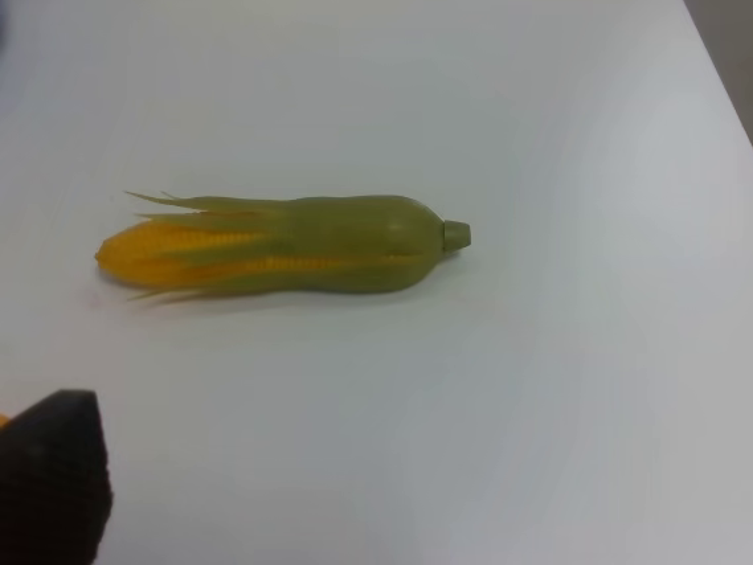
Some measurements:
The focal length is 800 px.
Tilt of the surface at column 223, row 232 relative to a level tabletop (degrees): 13
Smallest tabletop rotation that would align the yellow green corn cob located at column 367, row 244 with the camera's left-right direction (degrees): 6
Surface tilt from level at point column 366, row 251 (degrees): 56
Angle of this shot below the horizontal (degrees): 56
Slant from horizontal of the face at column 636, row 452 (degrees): 0
